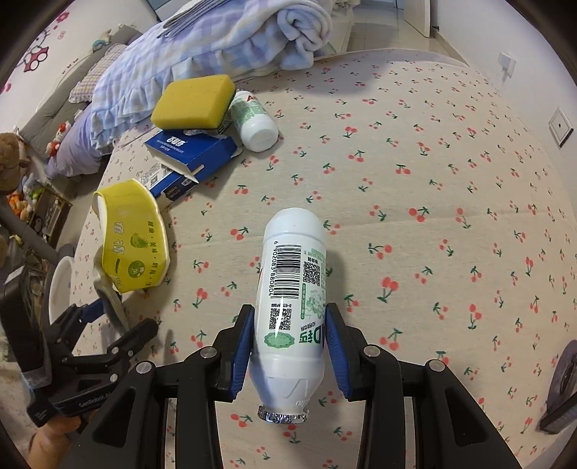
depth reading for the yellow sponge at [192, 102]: 17 centimeters.
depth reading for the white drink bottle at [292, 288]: 11 centimeters.
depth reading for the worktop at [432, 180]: 16 centimeters.
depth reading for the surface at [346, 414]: 12 centimeters.
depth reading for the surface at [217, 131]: 20 centimeters.
